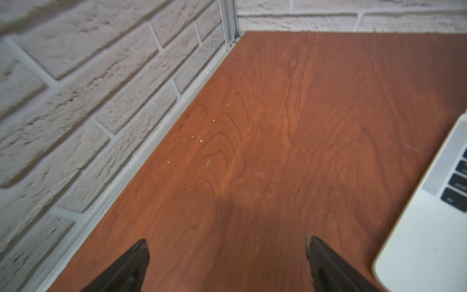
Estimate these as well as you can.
lateral offset of the laptop from the gripper fingers? Report lengths in mm. Digits only. Positive means right. 152
How far should the end effector advance along its axis to be level with the laptop? Report lengths in mm. Digits only. 16
In the tool frame, what's the up/down move from the current aim to the laptop? Report lengths in mm. Digits only. Positive means up. -46
